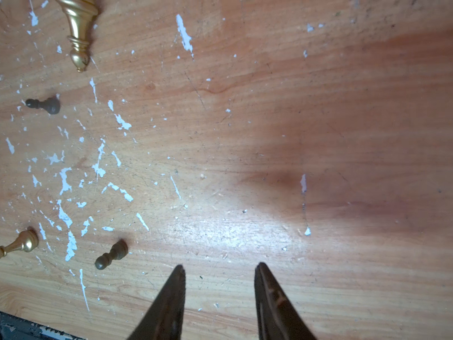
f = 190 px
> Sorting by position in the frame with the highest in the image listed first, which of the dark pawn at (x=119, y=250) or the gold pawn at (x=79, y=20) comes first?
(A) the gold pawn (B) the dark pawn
A
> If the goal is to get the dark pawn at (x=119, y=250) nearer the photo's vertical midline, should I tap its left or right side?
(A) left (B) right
A
